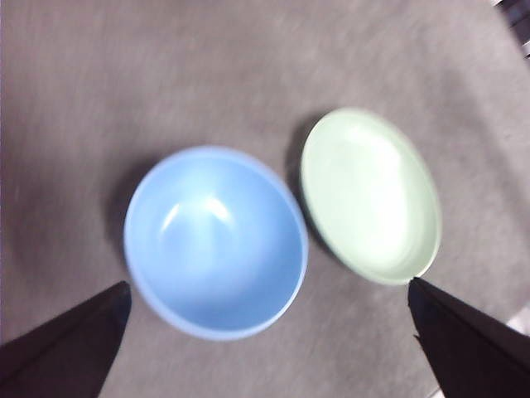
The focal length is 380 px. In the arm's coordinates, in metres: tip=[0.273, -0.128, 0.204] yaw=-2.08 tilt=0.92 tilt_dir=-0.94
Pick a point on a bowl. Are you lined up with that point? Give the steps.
Bowl: at (214, 240)
Where the gripper would land if lowered straight down: (149, 341)
Error right in the image ≈ 0.039 m
Error up in the image ≈ 0.079 m
Image right, in the arm's axes = (cos(yaw), sin(yaw)) = (cos(-2.08), sin(-2.08)) = (-0.487, -0.873)
Image up, in the arm's axes = (-sin(yaw), cos(yaw)) = (0.873, -0.487)
Move = error right × image right + error up × image up = 0.039 × (-0.487, -0.873) + 0.079 × (0.873, -0.487) = (0.050, -0.073) m
Target = tip + move = (0.273, -0.128) + (0.050, -0.073) = (0.323, -0.201) m
Distance to move = √(0.050² + (-0.073)²) = 0.088 m
Lined up (within 0.02 m)? 0.088 ≥ 0.02, so no
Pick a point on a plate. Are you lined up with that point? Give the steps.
Plate: at (371, 195)
Where the gripper would land if lowered straight down: (149, 341)
Error right in the image ≈ 0.224 m
Error up in the image ≈ 0.165 m
Image right, in the arm's axes = (cos(yaw), sin(yaw)) = (cos(-2.08), sin(-2.08)) = (-0.487, -0.873)
Image up, in the arm's axes = (-sin(yaw), cos(yaw)) = (0.873, -0.487)
Move = error right × image right + error up × image up = 0.224 × (-0.487, -0.873) + 0.165 × (0.873, -0.487) = (0.035, -0.276) m
Target = tip + move = (0.273, -0.128) + (0.035, -0.276) = (0.308, -0.404) m
Distance to move = √(0.035² + (-0.276)²) = 0.278 m
Lined up (within 0.02 m)? 0.278 ≥ 0.02, so no
